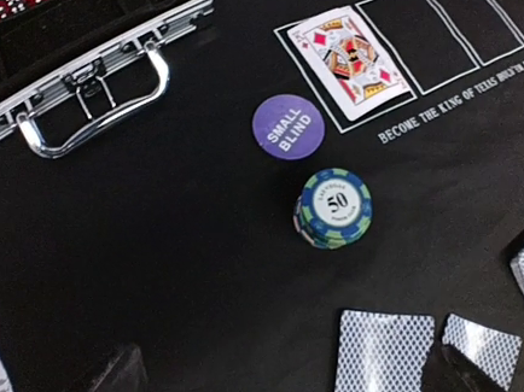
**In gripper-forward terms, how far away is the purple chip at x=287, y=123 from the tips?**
Approximately 18.8 centimetres

